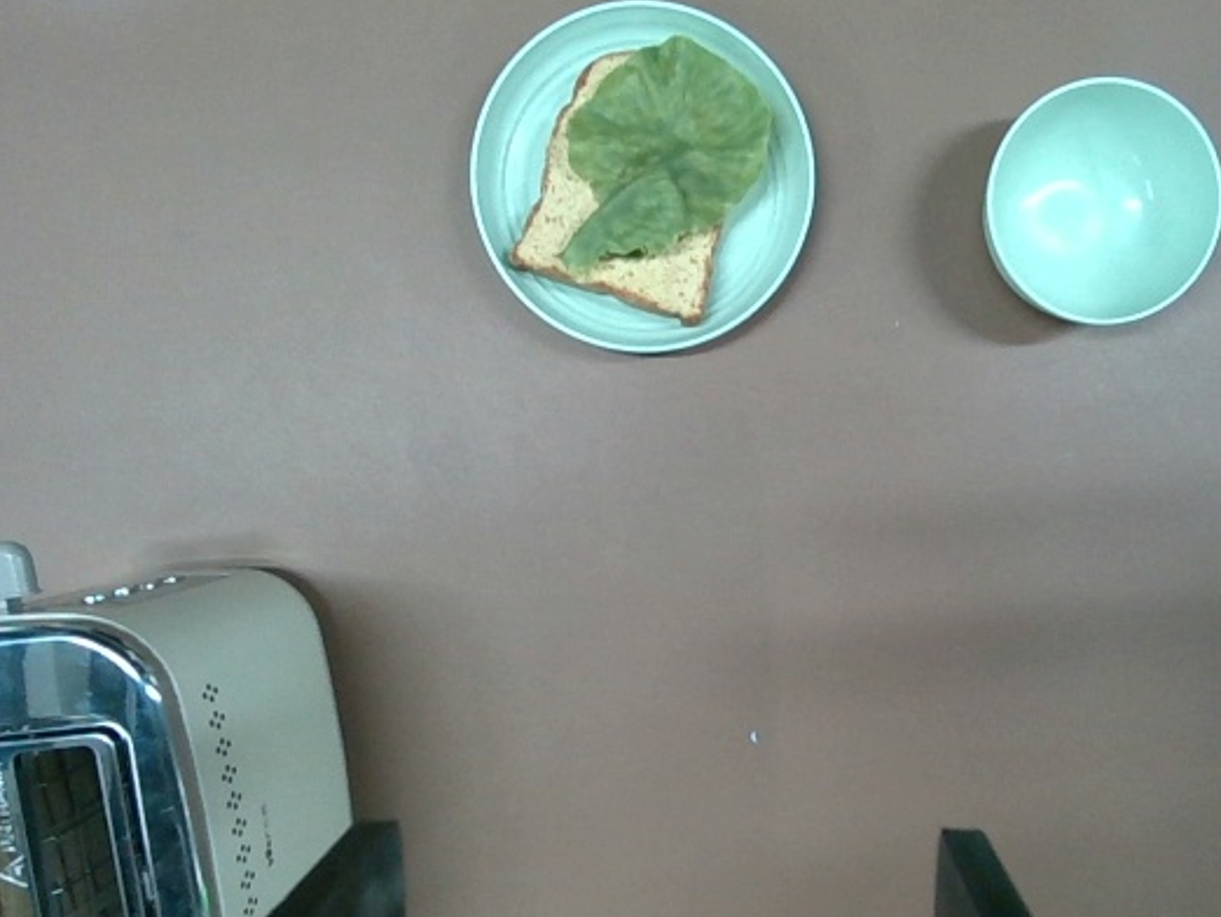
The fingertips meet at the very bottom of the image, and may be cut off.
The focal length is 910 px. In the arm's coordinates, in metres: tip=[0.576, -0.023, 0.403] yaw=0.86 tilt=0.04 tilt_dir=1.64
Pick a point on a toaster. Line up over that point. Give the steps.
Toaster: at (162, 761)
Spot straight below the gripper: (692, 600)
Offset right in the picture ≈ -0.230 m
Offset up in the picture ≈ -0.045 m
Picture right, in the arm's axes = (cos(yaw), sin(yaw)) = (cos(0.86), sin(0.86)) = (0.652, 0.758)
Picture up, in the arm's axes = (-sin(yaw), cos(yaw)) = (-0.758, 0.652)
Move = offset right × picture right + offset up × picture up = -0.230 × (0.652, 0.758) + (-0.045) × (-0.758, 0.652) = (-0.116, -0.204) m
Goal = tip + move = (0.576, -0.023) + (-0.116, -0.204) = (0.460, -0.227) m
Distance to move = √((-0.116)² + (-0.204)²) = 0.235 m
Already lined up (within 0.02 m)? 0.235 ≥ 0.02, so no
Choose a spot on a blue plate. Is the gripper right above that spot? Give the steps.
Blue plate: at (763, 235)
Spot straight below the gripper: (692, 600)
Offset right in the picture ≈ 0.046 m
Offset up in the picture ≈ 0.219 m
Picture right, in the arm's axes = (cos(yaw), sin(yaw)) = (cos(0.86), sin(0.86)) = (0.652, 0.758)
Picture up, in the arm's axes = (-sin(yaw), cos(yaw)) = (-0.758, 0.652)
Move = offset right × picture right + offset up × picture up = 0.046 × (0.652, 0.758) + 0.219 × (-0.758, 0.652) = (-0.136, 0.178) m
Goal = tip + move = (0.576, -0.023) + (-0.136, 0.178) = (0.440, 0.155) m
Distance to move = √((-0.136)² + 0.178²) = 0.224 m
Lined up (within 0.02 m)? 0.224 ≥ 0.02, so no
